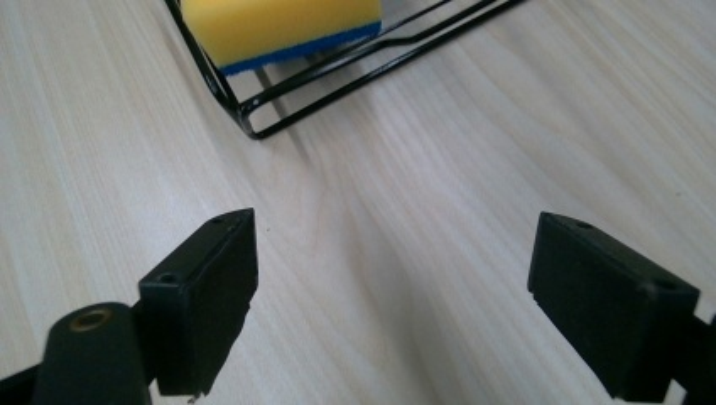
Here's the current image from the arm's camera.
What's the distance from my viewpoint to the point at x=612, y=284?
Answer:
66 mm.
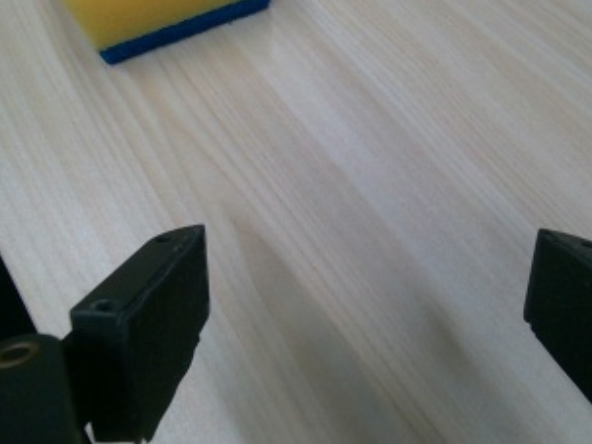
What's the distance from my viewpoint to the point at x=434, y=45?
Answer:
160 mm.
